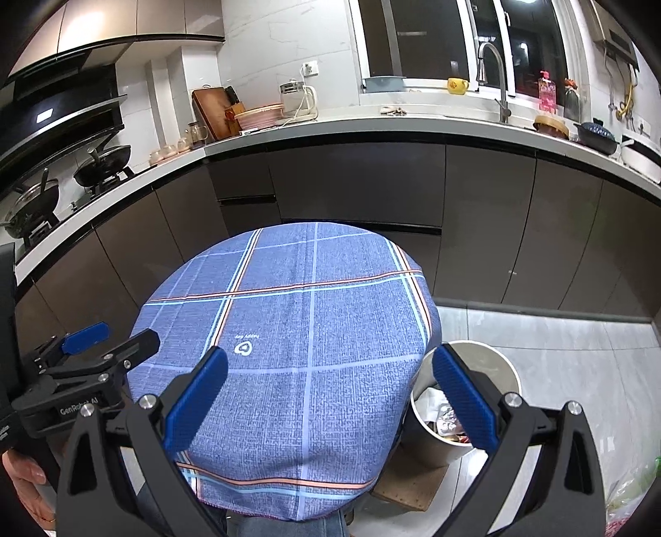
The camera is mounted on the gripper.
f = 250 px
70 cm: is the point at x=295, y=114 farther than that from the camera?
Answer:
yes
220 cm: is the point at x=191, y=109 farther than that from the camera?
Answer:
no
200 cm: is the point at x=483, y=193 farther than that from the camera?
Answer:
no
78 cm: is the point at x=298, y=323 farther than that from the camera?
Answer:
no
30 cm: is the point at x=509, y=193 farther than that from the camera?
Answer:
yes
